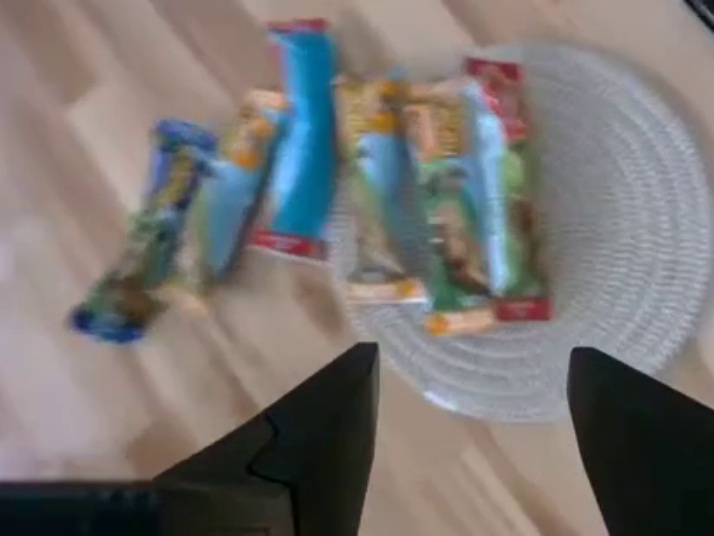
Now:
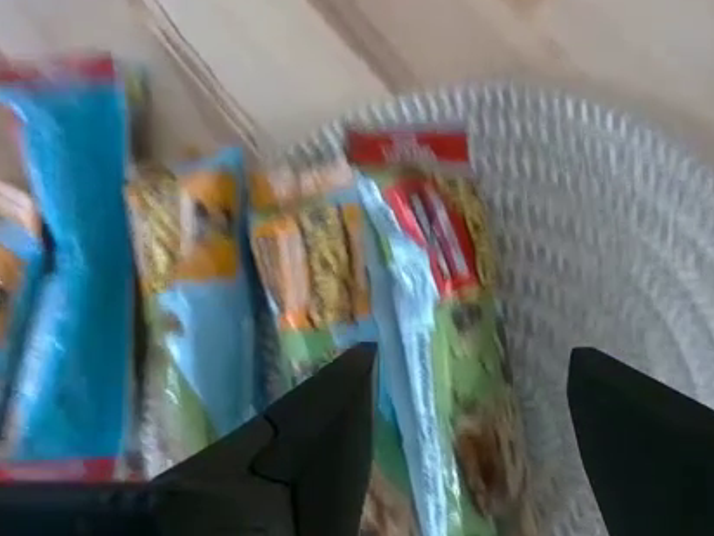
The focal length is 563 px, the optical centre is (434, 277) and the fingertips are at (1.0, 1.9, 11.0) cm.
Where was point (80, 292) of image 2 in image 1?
[309, 139]
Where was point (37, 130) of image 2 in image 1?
[291, 55]
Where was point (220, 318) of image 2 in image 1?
[388, 154]
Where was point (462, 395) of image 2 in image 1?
[513, 186]
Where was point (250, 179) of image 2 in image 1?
[403, 86]
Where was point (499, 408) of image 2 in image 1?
[532, 194]
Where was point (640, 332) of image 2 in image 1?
[608, 173]
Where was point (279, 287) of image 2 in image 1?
[419, 138]
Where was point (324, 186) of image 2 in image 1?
[446, 88]
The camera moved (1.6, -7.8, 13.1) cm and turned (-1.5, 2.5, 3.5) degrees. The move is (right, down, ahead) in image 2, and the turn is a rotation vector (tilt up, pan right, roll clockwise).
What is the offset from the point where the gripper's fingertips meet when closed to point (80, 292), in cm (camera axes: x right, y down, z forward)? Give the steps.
Same point in image 1: (309, 139)
Lens distortion: small
Without the rotation = (309, 139) rotated by (1.5, -2.5, -3.5) degrees = (273, 130)
Shift in x = 273 - 80 = 193 px
Pixels from centre = 273 - 434 = -161 px
Depth = (focal length * move right - pixels from centre * move ahead) / shift = (563 * 1.6 - (-161) * 13.1) / 193 = (900.8 - (-2109.1)) / 193 = 3009.9 / 193 = 15.6 cm
Right of the camera = (x - centre x) * depth / focal length = (80 - 434) * 15.6 / 563 = -9.8 cm
Down from the camera = (y - centre y) * depth / focal length = (292 - 277) * 15.6 / 563 = 0.4 cm
Offset = (right, down, depth) - fingertips = (-9.8, 0.4, 15.6) - (1.0, 1.9, 11.0) = (-10.8, -1.5, 4.6) cm
Would the fingertips close on that exact spot? no
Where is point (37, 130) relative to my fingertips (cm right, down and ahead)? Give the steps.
Same point in image 1: (291, 55)
Lens distortion: small
Without the rotation = (291, 55) rotated by (1.5, -2.5, -3.5) degrees = (249, 45)
Shift in x = 249 - 37 = 212 px
Pixels from centre = 249 - 434 = -185 px
Depth = (focal length * move right - pixels from centre * move ahead) / shift = (563 * 1.6 - (-185) * 13.1) / 212 = (900.8 - (-2423.5)) / 212 = 3324.3 / 212 = 15.7 cm
Right of the camera = (x - centre x) * depth / focal length = (37 - 434) * 15.7 / 563 = -11.1 cm
Down from the camera = (y - centre y) * depth / focal length = (130 - 277) * 15.7 / 563 = -4.1 cm
Offset = (right, down, depth) - fingertips = (-11.1, -4.1, 15.7) - (1.0, 1.9, 11.0) = (-12.1, -6.0, 4.7) cm
Would the fingertips close on that exact spot? no
